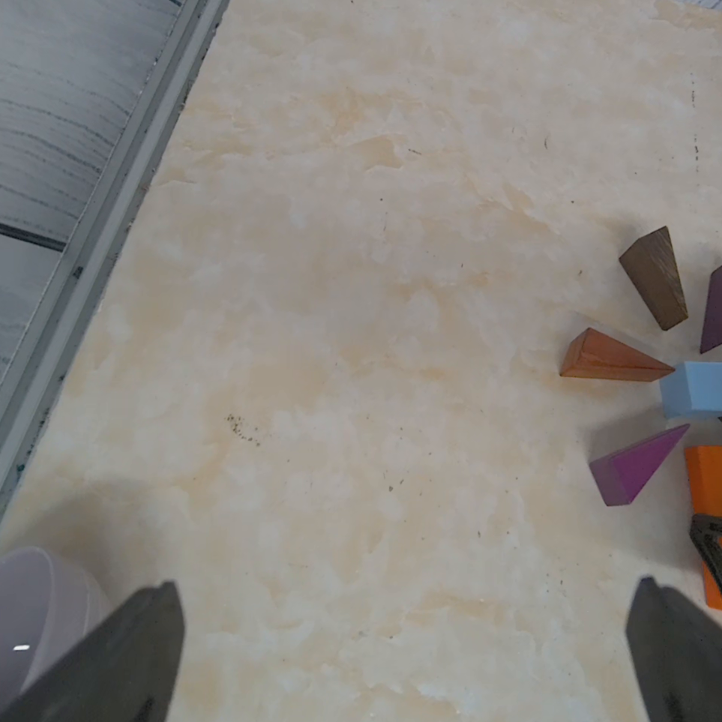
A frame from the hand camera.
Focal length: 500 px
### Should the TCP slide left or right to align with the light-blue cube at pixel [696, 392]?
Right

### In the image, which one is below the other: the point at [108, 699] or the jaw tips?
The point at [108, 699]

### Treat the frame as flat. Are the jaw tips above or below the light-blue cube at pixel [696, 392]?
Below

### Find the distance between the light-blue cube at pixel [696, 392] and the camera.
310 millimeters

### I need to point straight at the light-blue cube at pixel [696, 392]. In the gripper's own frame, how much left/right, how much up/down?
187 millimeters right, 90 millimeters down

